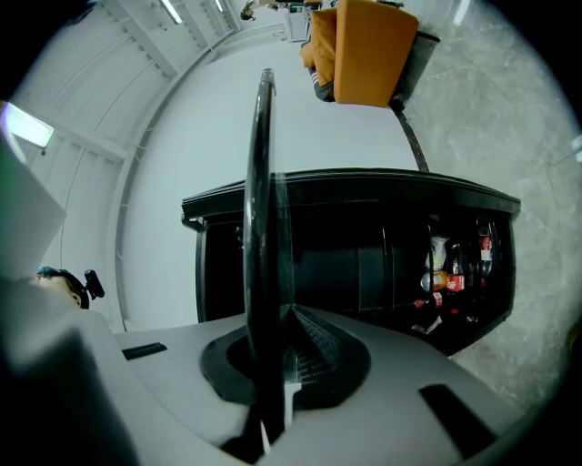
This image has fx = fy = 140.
Question: Which of the spot at <374, 199> and the spot at <283, 117> is at the front, depth-wise?
Answer: spot at <374, 199>

Question: Which of the spot at <228, 144> and the spot at <204, 222> is at the front, depth-wise?
Answer: spot at <204, 222>

Question: Which of the spot at <219, 215> and the spot at <313, 156> is at the front, depth-wise?
Answer: spot at <219, 215>

Question: What's the depth to the spot at <250, 114>, in millimeters? Leave out the unit.
Answer: 773

